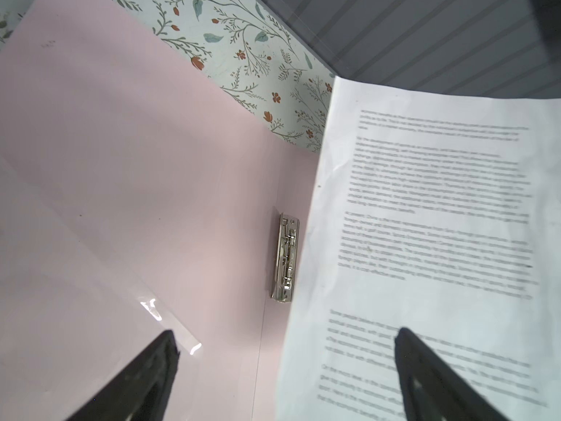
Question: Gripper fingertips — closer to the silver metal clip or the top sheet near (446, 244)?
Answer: The top sheet.

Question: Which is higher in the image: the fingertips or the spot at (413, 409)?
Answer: The fingertips.

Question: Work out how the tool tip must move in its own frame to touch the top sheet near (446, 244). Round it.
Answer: Right 0.13 m, down 0.03 m, forward 0.10 m.

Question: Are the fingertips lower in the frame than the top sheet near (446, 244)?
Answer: Yes.

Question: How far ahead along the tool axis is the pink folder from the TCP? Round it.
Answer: 0.14 m.

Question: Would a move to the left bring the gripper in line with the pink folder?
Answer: Yes.

